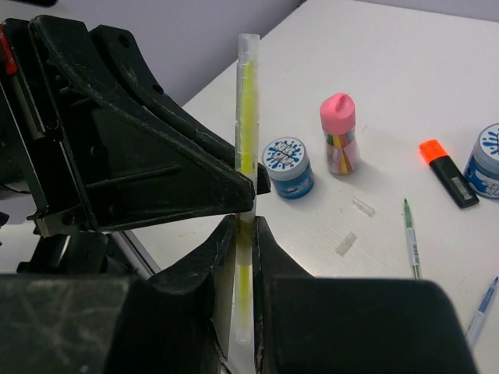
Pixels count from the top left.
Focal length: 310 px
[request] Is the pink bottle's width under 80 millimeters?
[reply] yes
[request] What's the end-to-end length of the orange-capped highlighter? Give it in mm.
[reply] 104 millimeters
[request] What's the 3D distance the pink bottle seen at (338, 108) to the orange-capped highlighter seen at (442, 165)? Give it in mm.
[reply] 167 millimeters
